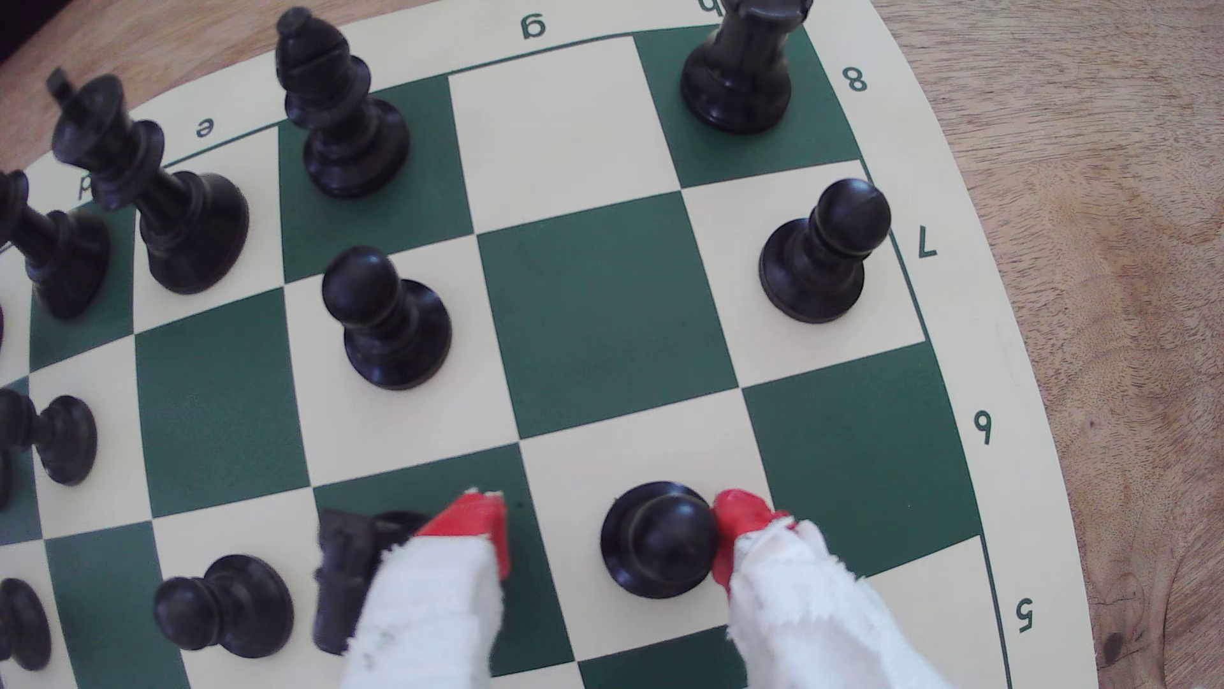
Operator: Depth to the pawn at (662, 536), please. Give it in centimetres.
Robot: 10.3 cm.
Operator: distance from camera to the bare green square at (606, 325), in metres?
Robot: 0.132 m.
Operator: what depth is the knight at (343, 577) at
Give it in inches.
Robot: 3.8 in.
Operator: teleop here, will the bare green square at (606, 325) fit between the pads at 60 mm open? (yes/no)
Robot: Yes.
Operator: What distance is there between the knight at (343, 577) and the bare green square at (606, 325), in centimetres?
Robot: 6.1 cm.
